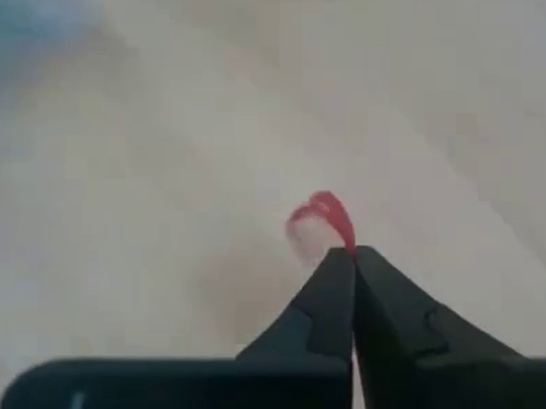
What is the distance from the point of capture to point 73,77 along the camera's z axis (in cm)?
22.9

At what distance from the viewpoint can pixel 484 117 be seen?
218 mm

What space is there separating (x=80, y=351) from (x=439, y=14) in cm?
24.2

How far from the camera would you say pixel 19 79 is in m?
0.230

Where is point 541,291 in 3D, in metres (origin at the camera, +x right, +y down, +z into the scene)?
(0.127, 0.041, 0.203)

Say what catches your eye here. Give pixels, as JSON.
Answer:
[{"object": "red rubber band", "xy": [324, 212]}]

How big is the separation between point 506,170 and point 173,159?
0.164 meters

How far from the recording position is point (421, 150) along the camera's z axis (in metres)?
0.216

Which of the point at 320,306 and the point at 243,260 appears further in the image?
the point at 243,260

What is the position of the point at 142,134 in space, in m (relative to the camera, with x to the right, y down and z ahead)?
(-0.063, -0.034, 0.223)

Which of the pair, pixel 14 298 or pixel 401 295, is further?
pixel 14 298

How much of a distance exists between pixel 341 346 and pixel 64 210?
19.1cm

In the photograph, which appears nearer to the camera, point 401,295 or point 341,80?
point 401,295

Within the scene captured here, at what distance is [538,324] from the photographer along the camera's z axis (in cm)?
20.1

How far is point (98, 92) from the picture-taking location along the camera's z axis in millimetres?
227

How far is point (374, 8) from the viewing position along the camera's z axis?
0.230m

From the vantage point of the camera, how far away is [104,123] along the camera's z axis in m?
0.225

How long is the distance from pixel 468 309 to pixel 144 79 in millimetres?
193
